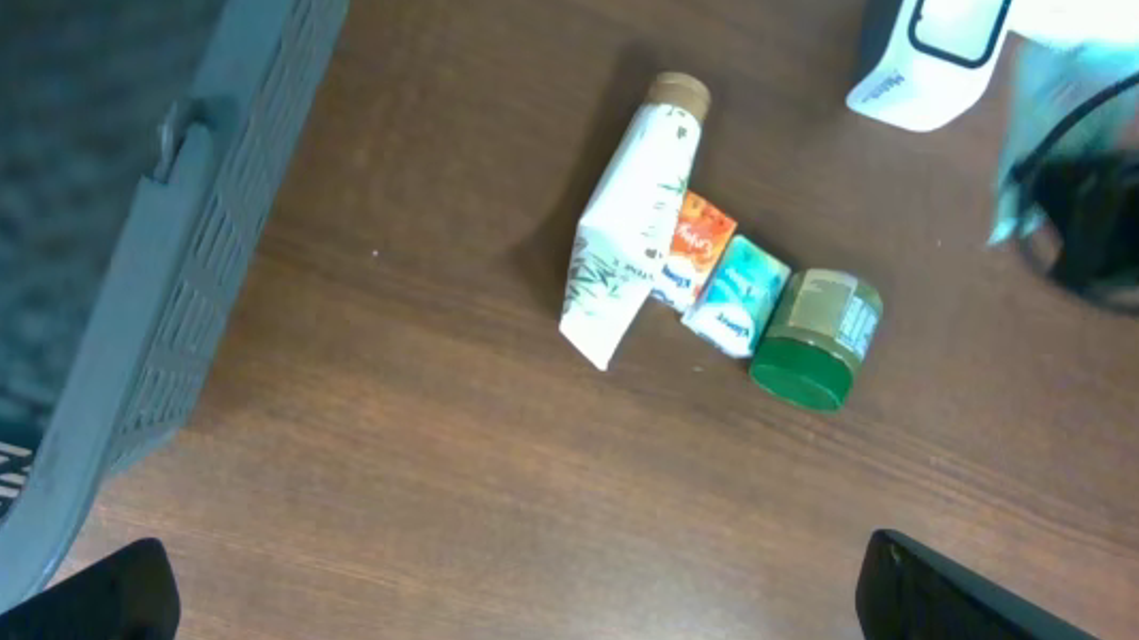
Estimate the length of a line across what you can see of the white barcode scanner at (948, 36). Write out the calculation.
Physical size: about 10.3 cm
Opposite edges: (864, 16), (998, 49)
Apparent size = sqrt((998 - 864)^2 + (49 - 16)^2) = 138 px
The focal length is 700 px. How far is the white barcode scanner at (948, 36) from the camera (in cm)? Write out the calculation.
Distance from the camera = focal length * physical size / apparent size = 700 * 10.3 / 138 = 52.2 cm
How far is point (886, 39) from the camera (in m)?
0.53
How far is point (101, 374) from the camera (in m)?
0.20
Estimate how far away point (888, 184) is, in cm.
56.8
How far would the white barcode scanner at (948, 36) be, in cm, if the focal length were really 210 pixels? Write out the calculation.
Distance from the camera = focal length * physical size / apparent size = 210 * 10.3 / 138 = 15.7 cm
